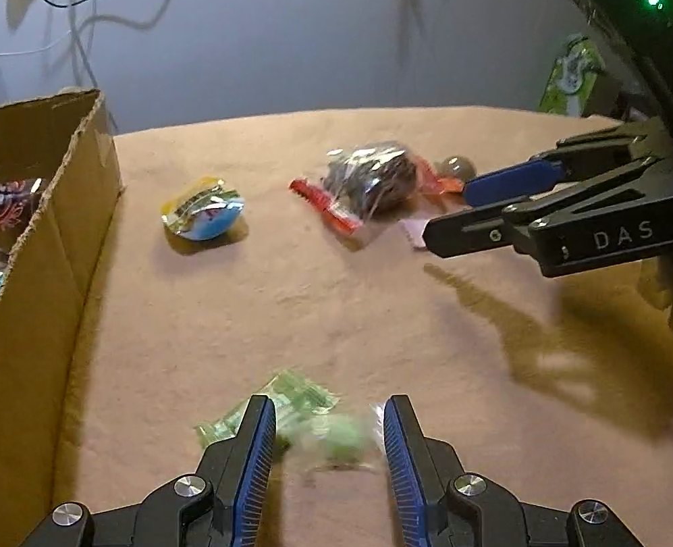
Camera-to-point (342, 35) range, in meters? Tell me briefly.
Answer: The depth of point (342, 35) is 0.624 meters.
Camera-to-point (394, 65) range, in meters? Tell me briefly.
Answer: The depth of point (394, 65) is 0.696 meters.
Camera-to-point (546, 331) range, in meters? Tell me briefly.
Answer: The depth of point (546, 331) is 0.183 meters.
Camera-to-point (47, 519) range, in meters? Tell me briefly.
Answer: The depth of point (47, 519) is 0.057 meters.
